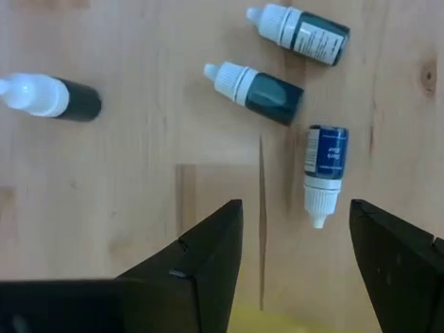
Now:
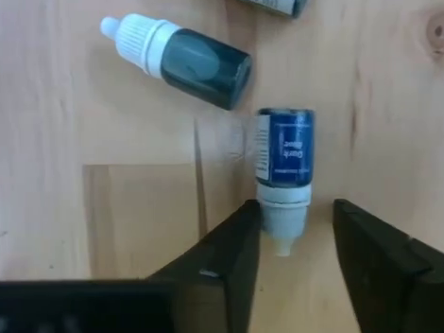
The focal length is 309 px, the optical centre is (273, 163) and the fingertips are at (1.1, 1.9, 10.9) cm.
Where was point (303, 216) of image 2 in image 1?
[335, 200]
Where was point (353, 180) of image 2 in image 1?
[371, 178]
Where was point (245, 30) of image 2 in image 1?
[297, 73]
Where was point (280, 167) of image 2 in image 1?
[323, 164]
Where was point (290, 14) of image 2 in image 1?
[331, 64]
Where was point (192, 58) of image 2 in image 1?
[268, 92]
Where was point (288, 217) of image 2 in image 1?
[325, 199]
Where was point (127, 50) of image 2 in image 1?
[222, 86]
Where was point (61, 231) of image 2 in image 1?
[157, 212]
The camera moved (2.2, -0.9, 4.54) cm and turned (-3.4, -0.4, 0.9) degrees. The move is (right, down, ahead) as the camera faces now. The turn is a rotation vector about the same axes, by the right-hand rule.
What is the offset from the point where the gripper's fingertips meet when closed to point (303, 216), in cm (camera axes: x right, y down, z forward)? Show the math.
Same point in image 1: (335, 200)
Lens distortion: small
With the camera's turn undone = (335, 200) rotated by (3.4, 0.4, -0.9) degrees = (337, 181)
Disparity in y = 181 - 216 = -35 px
Pixels from centre = 181 - 163 = 18 px
Depth = (focal length * move down - pixels from centre * move ahead) / disparity = (309 * (-0.9) - 18 * 4.54) / (-35) = (-278.1 - 81.72) / (-35) = -359.82 / (-35) = 10.3 cm
Right of the camera = (x - centre x) * depth / focal length = (303 - 273) * 10.3 / 309 = 1.0 cm
Down from the camera = (y - centre y) * depth / focal length = (216 - 163) * 10.3 / 309 = 1.8 cm
Offset = (right, down, depth) - fingertips = (1.0, 1.8, 10.3) - (1.1, 1.9, 10.9) = (-0.1, -0.1, -0.6) cm
Between the fingers? yes
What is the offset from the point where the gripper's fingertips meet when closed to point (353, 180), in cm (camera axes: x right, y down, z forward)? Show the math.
Same point in image 1: (371, 178)
Lens distortion: small
With the camera's turn undone = (371, 178) rotated by (3.4, 0.4, -0.9) degrees = (373, 158)
Disparity in y = 158 - 180 = -22 px
Pixels from centre = 158 - 163 = -5 px
Depth = (focal length * move down - pixels from centre * move ahead) / disparity = (309 * (-0.9) - (-5) * 4.54) / (-22) = (-278.1 - (-22.7)) / (-22) = -255.4 / (-22) = 11.6 cm
Right of the camera = (x - centre x) * depth / focal length = (353 - 273) * 11.6 / 309 = 3.0 cm
Down from the camera = (y - centre y) * depth / focal length = (180 - 163) * 11.6 / 309 = 0.6 cm
Offset = (right, down, depth) - fingertips = (3.0, 0.6, 11.6) - (1.1, 1.9, 10.9) = (1.9, -1.3, 0.7) cm
Between the fingers? maybe
